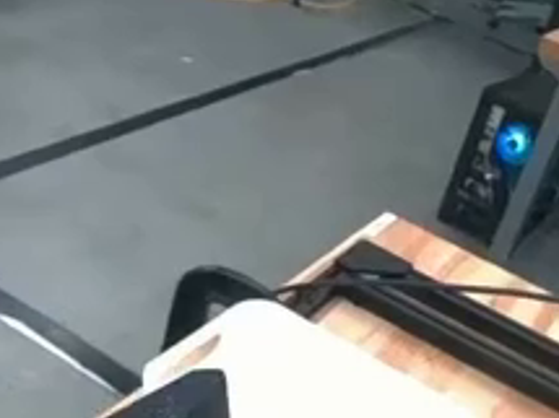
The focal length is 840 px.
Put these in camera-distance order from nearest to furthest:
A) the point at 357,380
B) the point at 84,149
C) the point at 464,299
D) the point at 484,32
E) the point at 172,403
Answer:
the point at 172,403
the point at 357,380
the point at 464,299
the point at 84,149
the point at 484,32

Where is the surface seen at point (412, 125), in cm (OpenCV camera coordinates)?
(56.9, -35.0, 354.7)

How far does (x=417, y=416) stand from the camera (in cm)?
56.9

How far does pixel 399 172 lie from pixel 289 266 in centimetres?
84.9

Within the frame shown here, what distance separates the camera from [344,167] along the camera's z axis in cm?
305.3

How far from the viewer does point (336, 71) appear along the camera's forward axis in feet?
12.83

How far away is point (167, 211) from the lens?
256.0 centimetres

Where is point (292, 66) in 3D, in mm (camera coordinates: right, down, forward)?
(74, -638, 3861)

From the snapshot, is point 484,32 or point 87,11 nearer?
point 87,11

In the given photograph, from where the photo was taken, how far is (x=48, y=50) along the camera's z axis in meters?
3.40

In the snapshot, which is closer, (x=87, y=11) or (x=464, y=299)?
(x=464, y=299)

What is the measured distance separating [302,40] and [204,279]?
3.58 meters

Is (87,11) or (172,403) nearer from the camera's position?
(172,403)

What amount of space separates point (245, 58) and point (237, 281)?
10.420 ft

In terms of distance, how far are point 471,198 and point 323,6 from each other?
2.41m

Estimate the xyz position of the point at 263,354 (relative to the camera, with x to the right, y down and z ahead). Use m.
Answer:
(-0.009, 0.107, 0.619)

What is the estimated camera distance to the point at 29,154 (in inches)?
105.96

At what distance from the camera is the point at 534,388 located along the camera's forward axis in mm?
716

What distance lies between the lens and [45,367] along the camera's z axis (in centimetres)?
188.8

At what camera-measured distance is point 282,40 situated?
4.11 m

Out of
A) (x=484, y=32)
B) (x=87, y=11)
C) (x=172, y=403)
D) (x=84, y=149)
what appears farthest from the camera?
(x=484, y=32)

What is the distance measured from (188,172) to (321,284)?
80.00 inches

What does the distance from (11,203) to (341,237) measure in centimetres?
94.1
